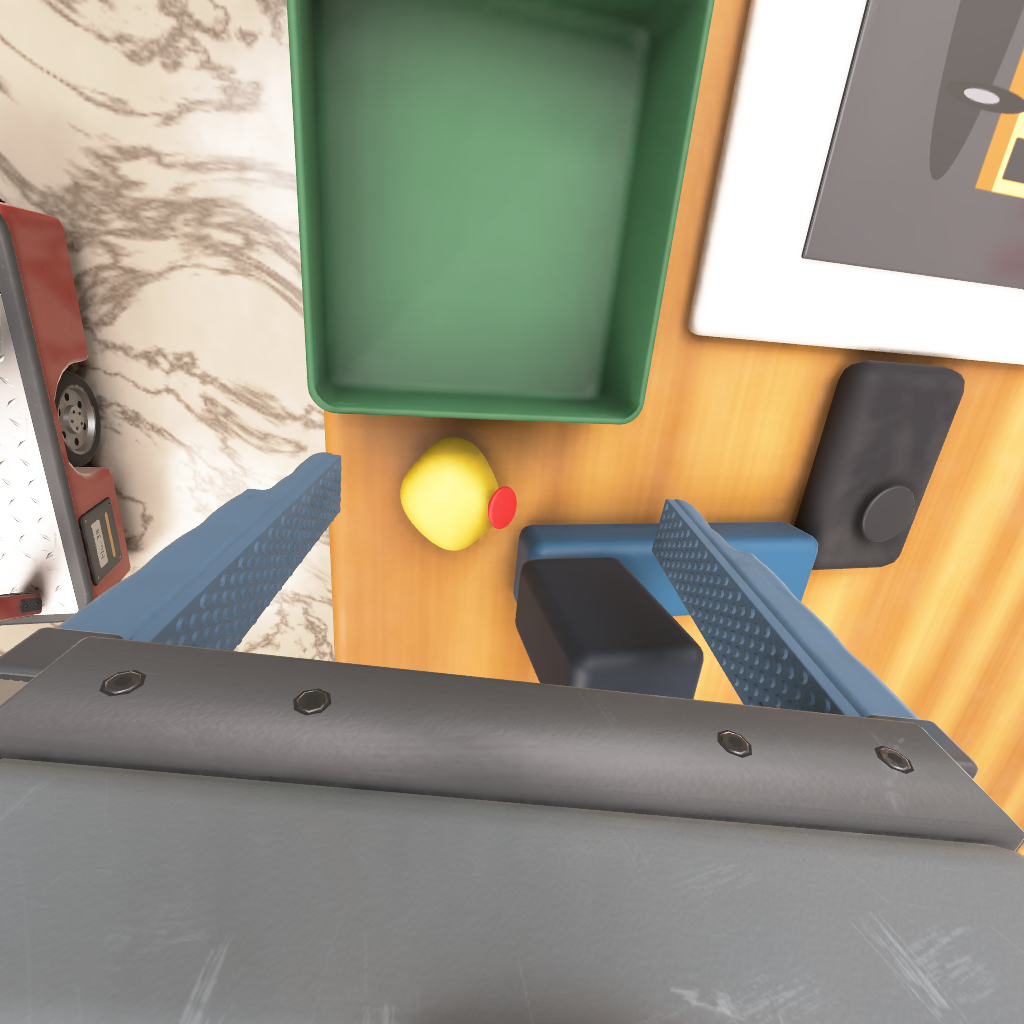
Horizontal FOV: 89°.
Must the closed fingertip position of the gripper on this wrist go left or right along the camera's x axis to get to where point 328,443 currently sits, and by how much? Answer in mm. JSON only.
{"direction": "left", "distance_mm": 86}

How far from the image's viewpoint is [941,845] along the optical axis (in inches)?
2.45

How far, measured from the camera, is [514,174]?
223 mm

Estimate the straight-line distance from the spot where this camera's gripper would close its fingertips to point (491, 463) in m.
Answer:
0.068

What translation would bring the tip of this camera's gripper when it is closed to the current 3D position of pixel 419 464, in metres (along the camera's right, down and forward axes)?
(-0.038, -0.019, 0.025)

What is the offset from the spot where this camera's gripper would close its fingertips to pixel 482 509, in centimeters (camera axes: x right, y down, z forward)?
(-1.0, 0.2, 3.0)

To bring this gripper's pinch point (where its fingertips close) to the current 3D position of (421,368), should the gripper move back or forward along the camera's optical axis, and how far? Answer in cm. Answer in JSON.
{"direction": "forward", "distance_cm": 3.5}

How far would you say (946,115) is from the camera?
0.246 meters

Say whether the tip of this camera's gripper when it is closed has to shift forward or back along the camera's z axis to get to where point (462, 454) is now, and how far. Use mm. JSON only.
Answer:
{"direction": "forward", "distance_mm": 28}

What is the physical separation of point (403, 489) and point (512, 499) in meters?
0.050

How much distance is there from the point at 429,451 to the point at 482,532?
0.161 ft

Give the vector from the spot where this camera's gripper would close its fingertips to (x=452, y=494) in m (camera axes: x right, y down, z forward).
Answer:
(-0.023, -0.005, 0.024)

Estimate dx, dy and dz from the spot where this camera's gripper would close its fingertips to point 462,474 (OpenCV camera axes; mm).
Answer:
(-19, -14, 23)

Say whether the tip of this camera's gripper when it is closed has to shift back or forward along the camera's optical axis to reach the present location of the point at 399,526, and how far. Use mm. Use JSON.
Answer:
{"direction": "forward", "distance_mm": 65}

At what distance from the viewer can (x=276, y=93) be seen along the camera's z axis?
78.0cm

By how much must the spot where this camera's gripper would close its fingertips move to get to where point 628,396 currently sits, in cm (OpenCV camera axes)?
(5.7, -5.0, 2.8)

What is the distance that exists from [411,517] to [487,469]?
0.140 feet

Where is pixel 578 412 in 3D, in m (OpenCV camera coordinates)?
(0.030, -0.045, 0.233)

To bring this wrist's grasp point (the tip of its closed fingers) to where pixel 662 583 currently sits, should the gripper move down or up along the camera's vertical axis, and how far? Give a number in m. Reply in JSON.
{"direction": "down", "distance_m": 0.042}

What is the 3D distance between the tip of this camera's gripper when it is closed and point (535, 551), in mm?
60
